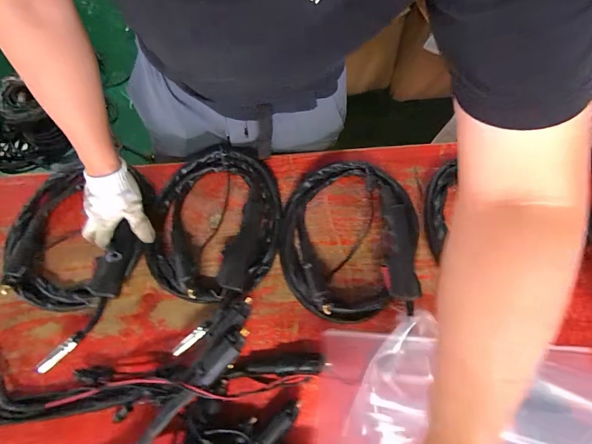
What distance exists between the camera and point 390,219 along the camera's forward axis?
0.600 meters

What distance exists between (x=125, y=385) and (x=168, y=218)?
27.1 centimetres

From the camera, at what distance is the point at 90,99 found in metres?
0.464

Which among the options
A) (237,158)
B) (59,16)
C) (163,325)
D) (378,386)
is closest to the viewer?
(59,16)

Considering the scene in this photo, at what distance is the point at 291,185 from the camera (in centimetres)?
66.3

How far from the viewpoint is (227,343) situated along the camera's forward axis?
20.30 inches

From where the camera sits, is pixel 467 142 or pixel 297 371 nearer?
pixel 467 142

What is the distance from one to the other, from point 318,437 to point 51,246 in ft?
1.797

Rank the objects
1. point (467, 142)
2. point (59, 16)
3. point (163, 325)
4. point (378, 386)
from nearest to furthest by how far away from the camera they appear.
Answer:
point (467, 142) < point (59, 16) < point (378, 386) < point (163, 325)

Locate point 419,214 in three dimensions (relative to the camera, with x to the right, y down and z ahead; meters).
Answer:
(0.228, -0.017, 0.644)

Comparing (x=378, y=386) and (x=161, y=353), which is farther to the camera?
(x=161, y=353)

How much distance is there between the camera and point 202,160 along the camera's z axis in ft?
2.117

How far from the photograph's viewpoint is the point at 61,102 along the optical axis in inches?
17.31

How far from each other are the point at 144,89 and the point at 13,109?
1.336 metres

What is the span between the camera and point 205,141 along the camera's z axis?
0.669 m

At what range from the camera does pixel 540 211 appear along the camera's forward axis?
0.872 feet

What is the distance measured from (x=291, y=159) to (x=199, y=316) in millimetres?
336

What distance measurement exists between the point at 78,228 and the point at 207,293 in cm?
30.2

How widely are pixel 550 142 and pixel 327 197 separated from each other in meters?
0.421

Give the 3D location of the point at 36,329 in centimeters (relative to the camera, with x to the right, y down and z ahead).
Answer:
(-43.1, 17.7, 57.6)

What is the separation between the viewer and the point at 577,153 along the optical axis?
249 mm

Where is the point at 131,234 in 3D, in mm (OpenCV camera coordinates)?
(-280, 20, 580)

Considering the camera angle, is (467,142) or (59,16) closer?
(467,142)
